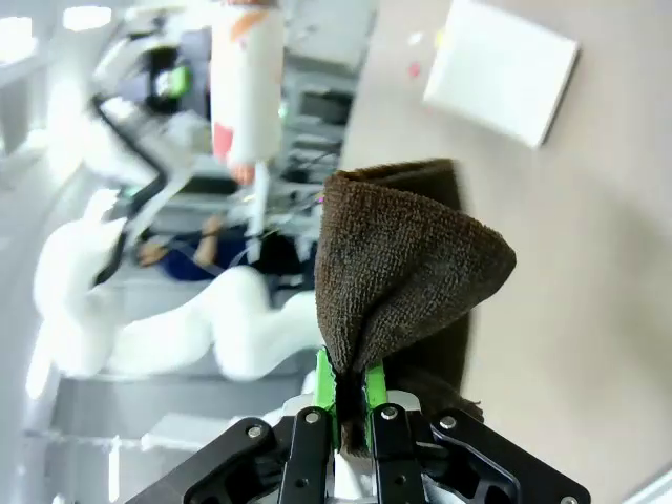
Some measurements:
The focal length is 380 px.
| farther from viewpoint pixel (41, 70) vs pixel (164, 324) | pixel (41, 70) |
| pixel (47, 210) distance from lens (inches) | 104.7 |
| Distance (pixel (164, 324), pixel (272, 177)) (inches) | 65.2 |
| farther from viewpoint pixel (626, 333) vs pixel (174, 480) | pixel (626, 333) |
| depth of pixel (394, 348) (inches) | 5.2 |
| pixel (174, 480) / pixel (394, 348) distance (inches) | 3.3 |
